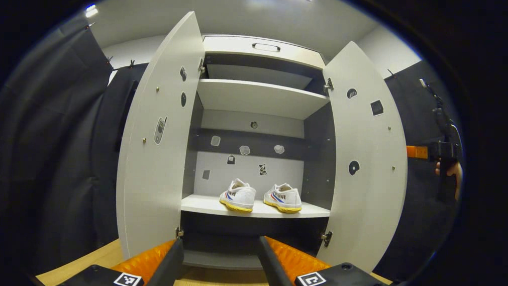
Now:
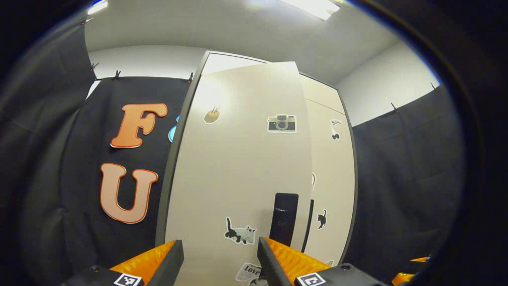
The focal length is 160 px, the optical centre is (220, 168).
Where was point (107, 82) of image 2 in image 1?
[124, 71]
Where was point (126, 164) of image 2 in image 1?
hidden
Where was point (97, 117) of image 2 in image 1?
[119, 99]
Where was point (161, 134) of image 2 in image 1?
hidden
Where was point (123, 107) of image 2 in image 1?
hidden
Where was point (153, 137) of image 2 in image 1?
hidden
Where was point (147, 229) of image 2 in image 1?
hidden
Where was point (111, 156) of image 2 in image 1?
hidden
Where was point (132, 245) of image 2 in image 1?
hidden
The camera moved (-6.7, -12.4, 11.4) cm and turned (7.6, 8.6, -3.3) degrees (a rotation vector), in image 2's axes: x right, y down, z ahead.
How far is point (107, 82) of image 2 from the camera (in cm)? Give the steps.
Same point in image 1: (124, 71)
Lens distortion: too large to triangulate
Depth by eye: about 71.6 cm
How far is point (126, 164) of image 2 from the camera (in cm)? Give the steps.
Same point in image 1: hidden, so can't triangulate
Depth by eye: about 66.9 cm
